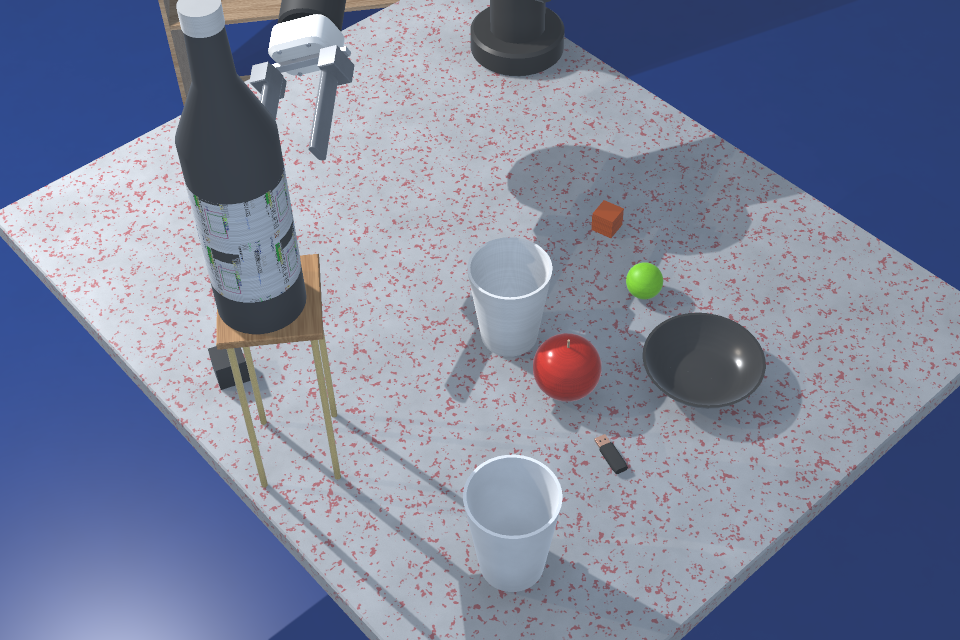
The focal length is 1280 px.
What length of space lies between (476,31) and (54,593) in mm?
1015

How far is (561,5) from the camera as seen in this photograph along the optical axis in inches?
110.40

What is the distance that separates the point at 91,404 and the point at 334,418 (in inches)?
37.49

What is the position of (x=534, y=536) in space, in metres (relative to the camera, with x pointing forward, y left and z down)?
(1.072, -0.046, 0.181)

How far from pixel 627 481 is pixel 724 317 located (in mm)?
216

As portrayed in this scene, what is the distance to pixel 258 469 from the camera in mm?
1215

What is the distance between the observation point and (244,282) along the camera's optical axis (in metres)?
1.021

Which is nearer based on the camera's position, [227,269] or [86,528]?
[227,269]

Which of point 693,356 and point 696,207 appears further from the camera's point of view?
point 696,207

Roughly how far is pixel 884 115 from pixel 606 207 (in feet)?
4.323

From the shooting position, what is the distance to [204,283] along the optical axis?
4.637 ft

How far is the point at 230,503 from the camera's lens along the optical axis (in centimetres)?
197.7

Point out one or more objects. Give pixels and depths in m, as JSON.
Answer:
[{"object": "cup", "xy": [509, 277], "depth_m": 1.340}]

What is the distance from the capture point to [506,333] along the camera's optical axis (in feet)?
4.277

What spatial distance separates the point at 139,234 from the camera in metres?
1.464

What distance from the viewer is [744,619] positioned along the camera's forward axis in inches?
72.34

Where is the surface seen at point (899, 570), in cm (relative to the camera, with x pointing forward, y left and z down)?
(188.6, -61.6, 36.8)

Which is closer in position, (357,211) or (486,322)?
(486,322)
